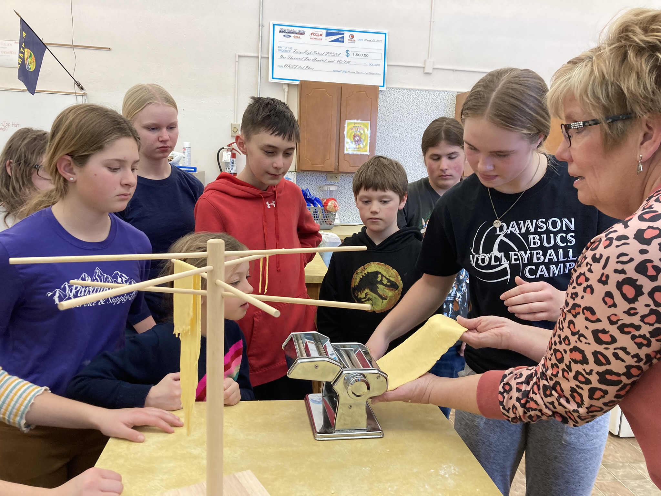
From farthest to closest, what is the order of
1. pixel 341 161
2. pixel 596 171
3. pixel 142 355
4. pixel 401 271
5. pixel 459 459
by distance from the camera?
1. pixel 341 161
2. pixel 401 271
3. pixel 142 355
4. pixel 459 459
5. pixel 596 171

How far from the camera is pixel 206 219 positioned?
1616 mm

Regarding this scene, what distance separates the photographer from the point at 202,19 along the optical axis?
416cm

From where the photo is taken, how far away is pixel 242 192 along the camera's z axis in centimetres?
169

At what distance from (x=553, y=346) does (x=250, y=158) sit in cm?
128

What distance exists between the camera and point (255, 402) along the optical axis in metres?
1.07

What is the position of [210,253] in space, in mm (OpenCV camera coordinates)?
(-158, 7, 607)

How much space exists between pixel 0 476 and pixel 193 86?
3824 mm

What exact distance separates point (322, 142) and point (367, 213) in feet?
7.99

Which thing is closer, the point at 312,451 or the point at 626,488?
the point at 312,451

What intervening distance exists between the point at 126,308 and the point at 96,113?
536mm

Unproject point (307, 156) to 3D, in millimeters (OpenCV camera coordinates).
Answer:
(-206, -818, 4113)

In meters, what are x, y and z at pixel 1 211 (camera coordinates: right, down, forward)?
(-1.29, -0.14, 1.81)

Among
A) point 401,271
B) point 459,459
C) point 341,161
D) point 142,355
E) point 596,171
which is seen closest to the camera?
point 596,171

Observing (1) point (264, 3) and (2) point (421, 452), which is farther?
(1) point (264, 3)

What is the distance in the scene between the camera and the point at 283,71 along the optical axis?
426 cm

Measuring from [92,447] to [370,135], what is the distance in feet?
11.6

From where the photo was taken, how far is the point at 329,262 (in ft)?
8.65

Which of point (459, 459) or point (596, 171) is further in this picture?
point (459, 459)

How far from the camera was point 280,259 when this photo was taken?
173 centimetres

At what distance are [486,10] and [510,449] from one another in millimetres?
4548

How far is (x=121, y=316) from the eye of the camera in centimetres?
125

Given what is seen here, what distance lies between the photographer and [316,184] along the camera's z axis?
14.6 ft
